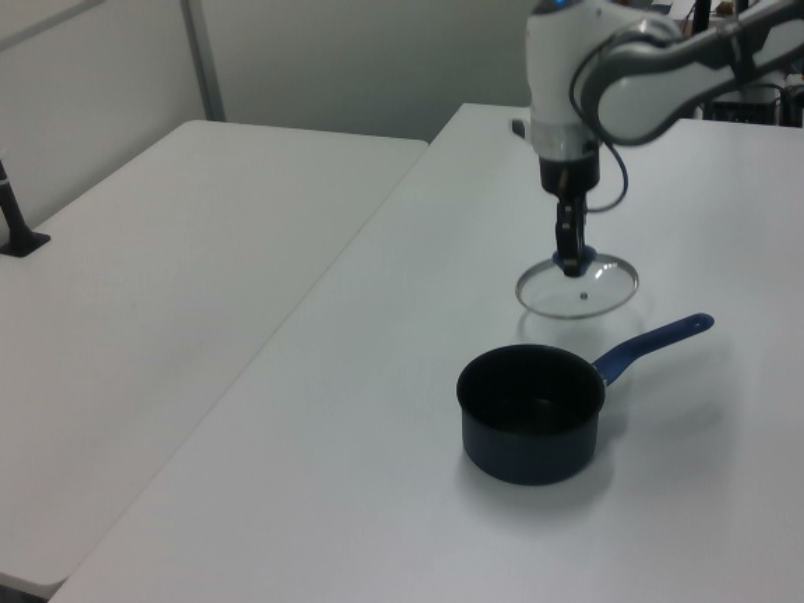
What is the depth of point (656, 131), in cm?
89.4
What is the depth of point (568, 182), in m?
1.05
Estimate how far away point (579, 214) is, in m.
1.10
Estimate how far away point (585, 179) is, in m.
1.05
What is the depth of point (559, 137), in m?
1.01
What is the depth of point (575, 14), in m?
0.93
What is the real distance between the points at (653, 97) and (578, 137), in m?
0.15
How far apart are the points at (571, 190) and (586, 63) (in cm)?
16.3
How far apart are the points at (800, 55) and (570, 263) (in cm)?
38.7
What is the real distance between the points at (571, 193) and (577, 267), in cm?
11.6
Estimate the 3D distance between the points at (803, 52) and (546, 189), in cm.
34.3
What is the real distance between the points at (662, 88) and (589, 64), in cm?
12.7
